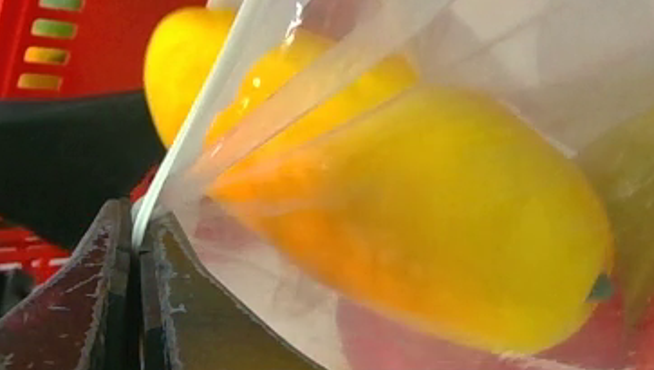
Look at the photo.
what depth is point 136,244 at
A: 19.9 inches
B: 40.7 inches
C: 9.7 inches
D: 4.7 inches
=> D
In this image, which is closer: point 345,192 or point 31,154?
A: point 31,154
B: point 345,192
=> B
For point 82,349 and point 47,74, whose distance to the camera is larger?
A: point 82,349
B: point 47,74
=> B
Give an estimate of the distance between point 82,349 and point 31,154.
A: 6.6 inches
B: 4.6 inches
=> A
